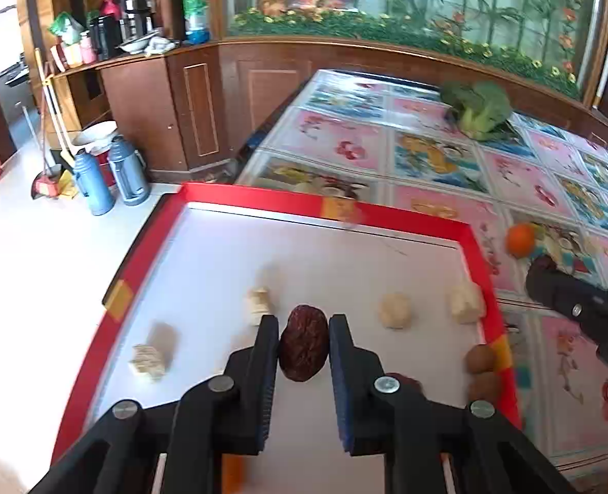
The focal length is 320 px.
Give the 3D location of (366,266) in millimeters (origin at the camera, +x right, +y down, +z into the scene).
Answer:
(48, 15, 243)

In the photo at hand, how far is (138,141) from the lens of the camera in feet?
4.592

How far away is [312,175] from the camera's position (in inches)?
13.09

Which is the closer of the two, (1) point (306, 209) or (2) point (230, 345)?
(2) point (230, 345)

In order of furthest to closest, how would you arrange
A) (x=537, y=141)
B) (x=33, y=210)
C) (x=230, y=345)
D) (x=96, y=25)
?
(x=33, y=210) > (x=96, y=25) > (x=537, y=141) > (x=230, y=345)

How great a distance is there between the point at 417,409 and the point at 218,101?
152.2cm

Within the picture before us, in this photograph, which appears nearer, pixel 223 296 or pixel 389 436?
pixel 389 436

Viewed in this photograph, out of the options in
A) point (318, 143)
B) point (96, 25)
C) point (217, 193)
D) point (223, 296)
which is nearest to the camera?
point (223, 296)

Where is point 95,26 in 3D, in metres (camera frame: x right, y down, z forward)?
(-0.958, -1.016, 0.938)

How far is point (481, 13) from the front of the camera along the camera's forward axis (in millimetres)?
899

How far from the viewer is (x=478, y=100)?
0.396 metres

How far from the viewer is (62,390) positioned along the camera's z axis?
2.581 ft

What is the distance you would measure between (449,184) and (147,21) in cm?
162.4

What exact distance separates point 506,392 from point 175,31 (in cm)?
157.6

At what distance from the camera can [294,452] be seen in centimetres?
14.6

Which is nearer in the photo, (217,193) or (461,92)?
(217,193)

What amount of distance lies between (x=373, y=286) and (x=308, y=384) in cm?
9.1

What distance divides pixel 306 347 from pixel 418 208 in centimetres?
24.3

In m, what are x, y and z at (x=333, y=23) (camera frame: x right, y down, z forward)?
(0.123, -0.922, 1.061)

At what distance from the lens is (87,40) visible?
0.996 metres

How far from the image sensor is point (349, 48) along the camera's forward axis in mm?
1077

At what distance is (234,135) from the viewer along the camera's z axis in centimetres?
147.3

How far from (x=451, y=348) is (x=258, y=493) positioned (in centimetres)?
15.5
